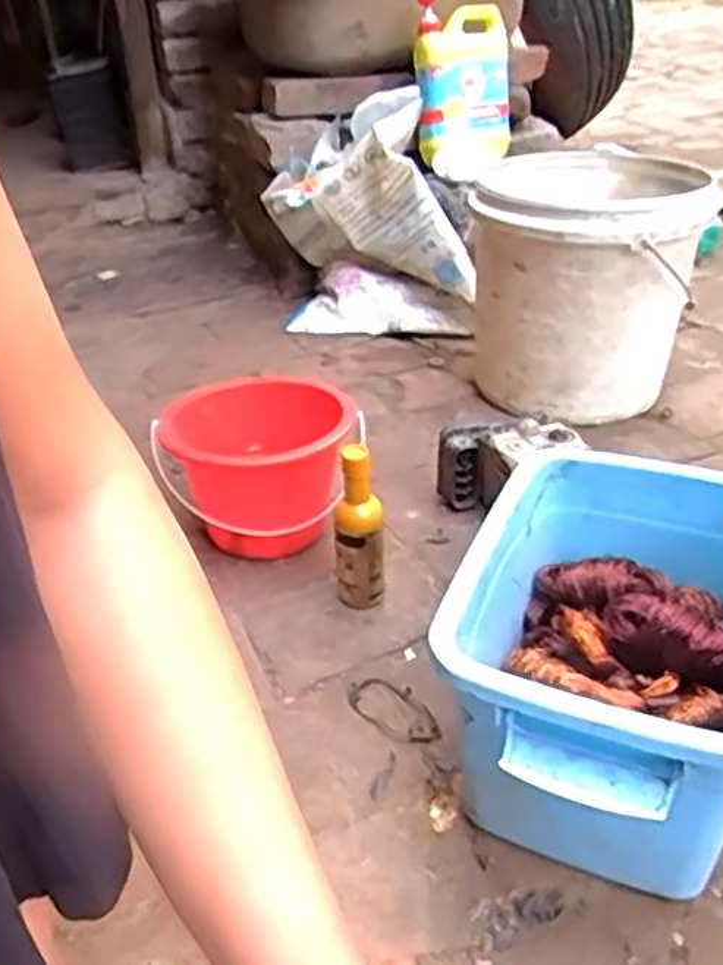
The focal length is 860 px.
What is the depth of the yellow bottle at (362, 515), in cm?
74.1
